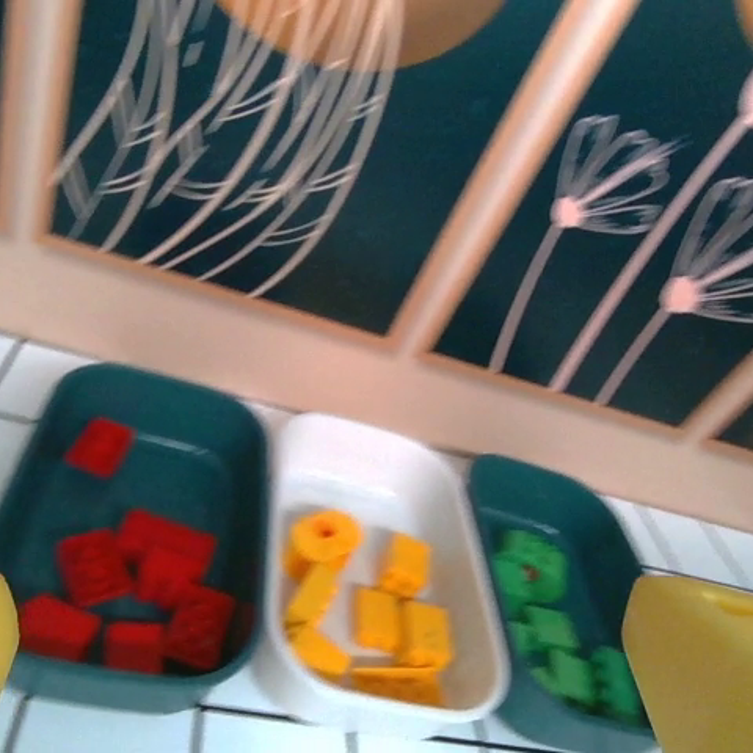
Moving the dark teal tray at 193,469 toward the white container at 364,471: is that a move to the left or to the right in this view? -> Right
Determine whether the dark teal tray at 193,469 is down or up from the yellow brick at 378,628 in the image. -> Up
Given that the dark teal tray at 193,469 won't move, must the yellow brick at 378,628 go left or right to reach it? -> Left
Is the yellow brick at 378,628 less than 6 centimetres wide from edge to edge? Reply YES or NO. -> YES
If the white container at 364,471 is your reference, is the yellow brick at 378,628 up or down in this image? -> Down
